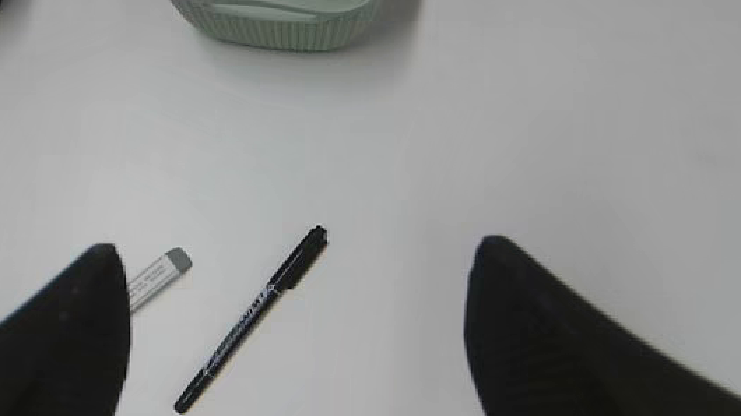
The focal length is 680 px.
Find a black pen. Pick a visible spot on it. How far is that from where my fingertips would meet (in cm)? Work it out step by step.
Where the fingertips would meet: at (300, 295), depth ≈ 12.1 cm
Black pen: at (284, 281), depth ≈ 42.4 cm
Forward = object depth - fingertip depth = 42.4 - 12.1 = 30.3 cm
Right of the fingertips ≈ -1.3 cm
Down from the fingertips ≈ 5.5 cm
Distance = √(forward² + right² + down²) = √(30.3² + (-1.3)² + 5.5²) = 30.8 cm
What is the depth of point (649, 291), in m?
0.433
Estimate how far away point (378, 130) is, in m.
0.458
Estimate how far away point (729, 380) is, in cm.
42.0
